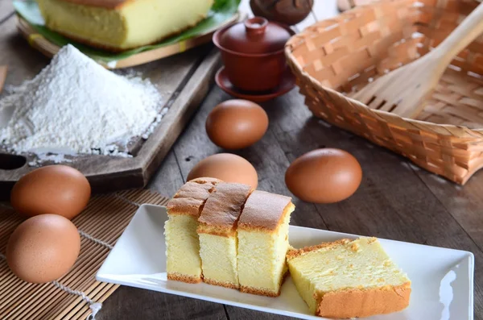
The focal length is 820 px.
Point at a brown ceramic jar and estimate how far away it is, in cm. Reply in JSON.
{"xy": [253, 53], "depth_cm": 79.2}
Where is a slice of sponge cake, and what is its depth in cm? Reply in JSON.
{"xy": [349, 278], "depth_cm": 58.9}
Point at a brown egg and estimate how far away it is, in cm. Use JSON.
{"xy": [51, 192], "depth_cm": 66.4}
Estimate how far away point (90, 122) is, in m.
0.750
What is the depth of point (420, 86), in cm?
74.4
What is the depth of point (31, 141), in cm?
73.8
